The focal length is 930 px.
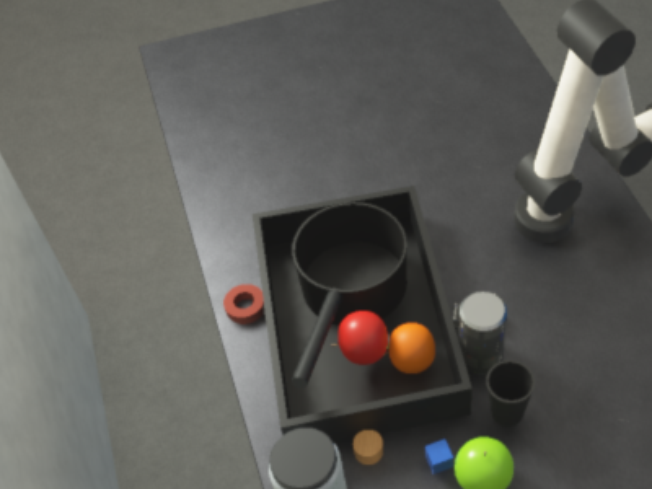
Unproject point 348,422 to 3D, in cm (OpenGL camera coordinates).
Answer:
(3.1, -24.1, -126.2)

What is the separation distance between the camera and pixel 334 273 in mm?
1478

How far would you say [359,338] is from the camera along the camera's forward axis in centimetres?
128.9

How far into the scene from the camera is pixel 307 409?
1.335 meters

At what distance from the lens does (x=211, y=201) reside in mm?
1610

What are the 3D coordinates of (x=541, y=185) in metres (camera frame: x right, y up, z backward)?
(0.330, 0.091, -1.395)

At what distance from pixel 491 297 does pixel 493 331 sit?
0.168 feet

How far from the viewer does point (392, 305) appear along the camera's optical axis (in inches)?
55.51

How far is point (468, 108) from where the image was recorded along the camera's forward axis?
1.691 meters

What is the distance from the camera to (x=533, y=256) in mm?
1464

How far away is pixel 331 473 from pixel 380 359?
26.4 centimetres

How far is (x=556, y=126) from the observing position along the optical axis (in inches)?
52.28

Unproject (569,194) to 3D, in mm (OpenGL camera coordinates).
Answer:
(377, 77, -1409)

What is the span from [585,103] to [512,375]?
0.399 meters

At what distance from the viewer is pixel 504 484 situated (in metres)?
1.186
